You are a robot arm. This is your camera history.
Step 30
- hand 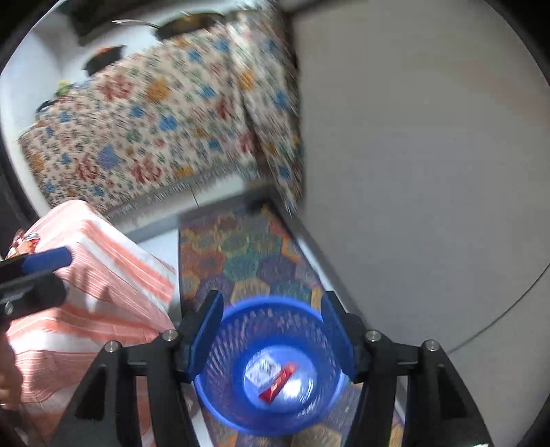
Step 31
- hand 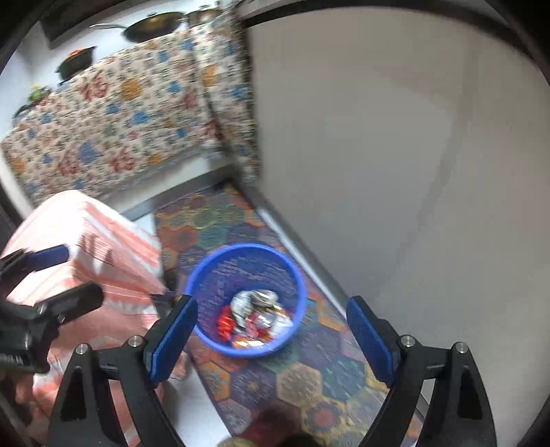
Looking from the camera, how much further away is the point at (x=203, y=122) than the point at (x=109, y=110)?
10.0 inches
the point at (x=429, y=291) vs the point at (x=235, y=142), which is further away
the point at (x=235, y=142)
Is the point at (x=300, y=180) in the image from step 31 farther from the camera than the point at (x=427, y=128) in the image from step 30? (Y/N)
Y
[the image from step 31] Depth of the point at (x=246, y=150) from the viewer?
31.2 inches
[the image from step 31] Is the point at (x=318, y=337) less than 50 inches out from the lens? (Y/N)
Y
